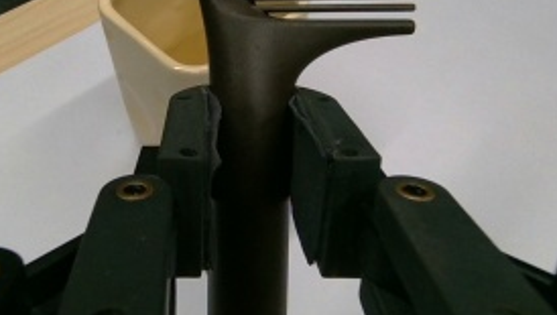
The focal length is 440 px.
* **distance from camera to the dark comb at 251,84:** 97 mm
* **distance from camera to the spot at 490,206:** 284 mm
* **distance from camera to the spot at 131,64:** 206 mm
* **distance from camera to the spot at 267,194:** 102 mm
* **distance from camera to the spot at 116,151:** 280 mm
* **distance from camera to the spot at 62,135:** 283 mm
